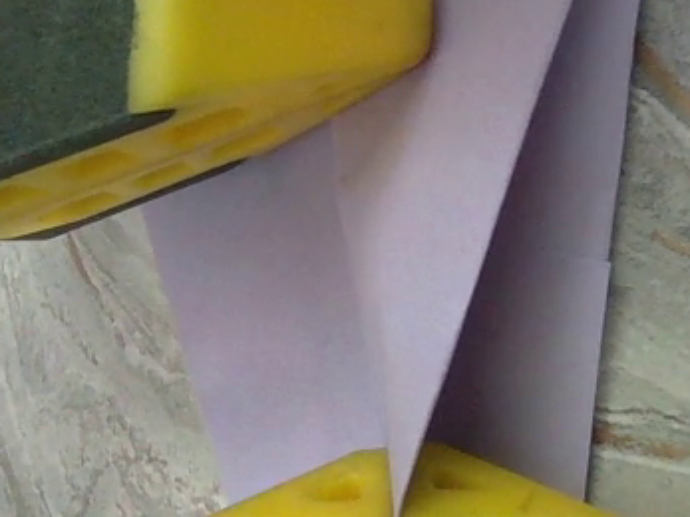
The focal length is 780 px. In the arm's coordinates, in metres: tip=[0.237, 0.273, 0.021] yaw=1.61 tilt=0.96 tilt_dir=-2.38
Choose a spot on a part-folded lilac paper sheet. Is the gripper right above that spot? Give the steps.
Part-folded lilac paper sheet: at (321, 269)
Going straight down, the gripper lands at: (435, 478)
Offset right in the picture ≈ -0.020 m
Offset up in the picture ≈ 0.028 m
Picture right, in the arm's axes = (cos(yaw), sin(yaw)) = (cos(1.61), sin(1.61)) = (-0.039, 0.999)
Picture up, in the arm's axes = (-sin(yaw), cos(yaw)) = (-0.999, -0.039)
Move = offset right × picture right + offset up × picture up = -0.020 × (-0.039, 0.999) + 0.028 × (-0.999, -0.039) = (-0.027, -0.021) m
Target = tip + move = (0.237, 0.273) + (-0.027, -0.021) = (0.210, 0.252) m
Length of the move = √((-0.027)² + (-0.021)²) = 0.034 m
Lined up (within 0.02 m)? 0.034 ≥ 0.02, so no
